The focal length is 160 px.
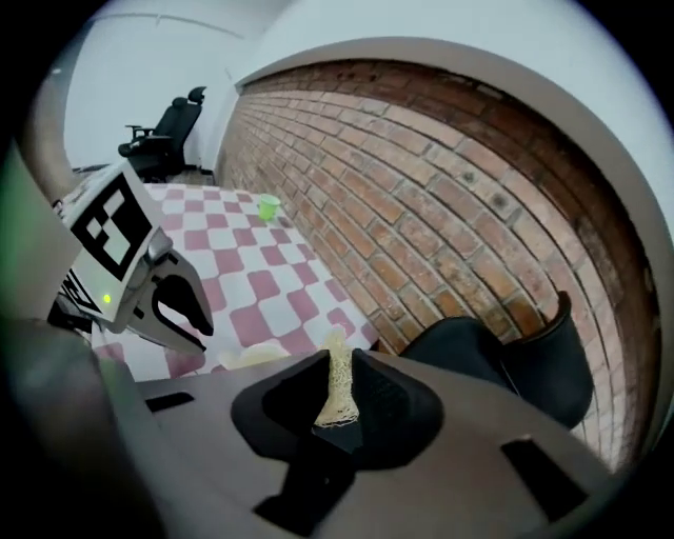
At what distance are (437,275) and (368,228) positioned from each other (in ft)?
0.735

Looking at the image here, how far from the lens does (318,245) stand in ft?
1.886

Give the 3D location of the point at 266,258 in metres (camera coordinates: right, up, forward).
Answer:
(-0.216, 0.043, 0.439)

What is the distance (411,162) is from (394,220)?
159mm

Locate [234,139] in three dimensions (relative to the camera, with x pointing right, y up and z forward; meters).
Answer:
(-1.140, 1.430, 1.210)

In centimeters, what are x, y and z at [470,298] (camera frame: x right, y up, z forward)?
(29.6, -5.8, 30.4)

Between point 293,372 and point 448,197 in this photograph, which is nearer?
point 293,372

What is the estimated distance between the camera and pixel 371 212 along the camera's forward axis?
0.431m

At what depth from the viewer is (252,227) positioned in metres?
0.493

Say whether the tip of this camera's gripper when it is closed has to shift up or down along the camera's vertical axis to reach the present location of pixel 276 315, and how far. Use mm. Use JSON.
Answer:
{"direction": "down", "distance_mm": 42}

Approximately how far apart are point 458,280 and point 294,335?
391 millimetres

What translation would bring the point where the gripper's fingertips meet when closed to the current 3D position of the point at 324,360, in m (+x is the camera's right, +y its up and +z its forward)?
(-0.004, -0.006, -0.007)

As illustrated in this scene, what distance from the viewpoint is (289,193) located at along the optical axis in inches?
25.87

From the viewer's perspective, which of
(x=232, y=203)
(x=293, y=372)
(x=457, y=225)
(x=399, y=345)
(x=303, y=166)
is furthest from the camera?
(x=303, y=166)

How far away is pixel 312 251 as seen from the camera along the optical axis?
0.587 metres

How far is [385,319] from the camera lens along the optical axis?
1.463 ft

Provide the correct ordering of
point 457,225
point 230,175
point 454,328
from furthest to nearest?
point 230,175 → point 457,225 → point 454,328

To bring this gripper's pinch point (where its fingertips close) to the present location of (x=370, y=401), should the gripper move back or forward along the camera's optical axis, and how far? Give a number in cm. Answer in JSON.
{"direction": "back", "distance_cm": 2.6}

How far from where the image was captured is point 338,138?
0.460 meters

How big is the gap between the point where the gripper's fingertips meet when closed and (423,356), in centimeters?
19.0

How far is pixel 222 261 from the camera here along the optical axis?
346 mm

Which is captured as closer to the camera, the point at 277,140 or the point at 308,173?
the point at 308,173

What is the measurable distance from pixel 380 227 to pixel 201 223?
531 mm

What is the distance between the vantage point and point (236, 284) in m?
0.330

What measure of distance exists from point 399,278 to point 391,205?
19.4cm

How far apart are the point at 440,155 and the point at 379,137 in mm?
189

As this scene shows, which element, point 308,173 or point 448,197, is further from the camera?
point 308,173
